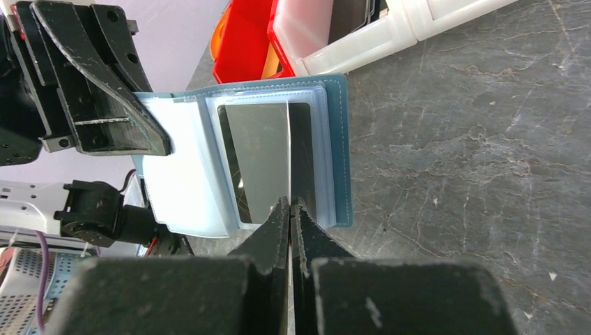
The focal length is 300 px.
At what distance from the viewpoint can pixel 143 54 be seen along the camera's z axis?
68.8 centimetres

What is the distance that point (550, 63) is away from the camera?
0.601 ft

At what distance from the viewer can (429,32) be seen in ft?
0.73

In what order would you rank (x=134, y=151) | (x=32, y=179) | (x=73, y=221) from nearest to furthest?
(x=134, y=151)
(x=73, y=221)
(x=32, y=179)

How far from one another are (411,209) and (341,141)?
9.2cm

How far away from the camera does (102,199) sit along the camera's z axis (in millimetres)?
455

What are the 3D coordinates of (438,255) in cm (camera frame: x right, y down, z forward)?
(9.4, 5.7, 19.6)

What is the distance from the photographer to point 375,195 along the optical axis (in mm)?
245

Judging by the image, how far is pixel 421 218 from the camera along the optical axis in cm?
21.1

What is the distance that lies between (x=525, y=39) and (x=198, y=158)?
0.23m

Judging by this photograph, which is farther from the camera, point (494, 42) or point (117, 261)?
point (494, 42)

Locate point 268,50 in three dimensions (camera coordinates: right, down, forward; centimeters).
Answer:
(-3.6, -16.9, 43.1)

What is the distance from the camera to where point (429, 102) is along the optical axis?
23.5 centimetres

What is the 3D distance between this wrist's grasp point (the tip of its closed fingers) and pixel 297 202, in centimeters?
1.5

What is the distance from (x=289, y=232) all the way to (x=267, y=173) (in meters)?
0.08

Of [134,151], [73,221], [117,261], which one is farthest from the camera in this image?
[73,221]

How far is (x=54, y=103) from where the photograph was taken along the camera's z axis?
0.21 meters

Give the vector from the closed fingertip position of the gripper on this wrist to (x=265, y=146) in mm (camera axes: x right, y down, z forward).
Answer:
(-14, -29, 19)

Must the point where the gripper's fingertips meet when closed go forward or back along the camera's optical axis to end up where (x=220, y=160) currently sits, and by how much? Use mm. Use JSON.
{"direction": "forward", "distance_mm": 35}

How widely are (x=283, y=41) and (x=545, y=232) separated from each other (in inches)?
9.92

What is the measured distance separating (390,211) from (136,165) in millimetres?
193

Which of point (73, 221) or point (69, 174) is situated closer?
point (73, 221)

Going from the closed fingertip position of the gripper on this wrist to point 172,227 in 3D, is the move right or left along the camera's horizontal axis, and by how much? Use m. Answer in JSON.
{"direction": "left", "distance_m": 0.087}

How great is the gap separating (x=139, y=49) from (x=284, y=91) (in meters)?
0.67

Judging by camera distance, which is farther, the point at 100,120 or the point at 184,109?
the point at 100,120

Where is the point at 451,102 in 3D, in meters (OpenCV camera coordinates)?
(0.117, -0.049, 0.222)

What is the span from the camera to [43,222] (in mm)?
414
